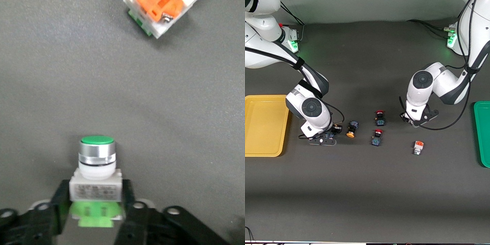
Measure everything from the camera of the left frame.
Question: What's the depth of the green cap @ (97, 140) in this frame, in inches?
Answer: Roughly 6 inches

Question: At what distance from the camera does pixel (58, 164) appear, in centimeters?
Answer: Roughly 16 centimeters

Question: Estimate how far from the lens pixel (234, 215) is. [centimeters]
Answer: Roughly 17 centimeters

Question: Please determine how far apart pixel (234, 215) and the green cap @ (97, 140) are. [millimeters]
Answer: Roughly 137 millimeters

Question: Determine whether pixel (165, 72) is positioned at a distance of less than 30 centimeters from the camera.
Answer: Yes

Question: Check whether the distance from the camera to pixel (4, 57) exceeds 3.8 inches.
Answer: Yes

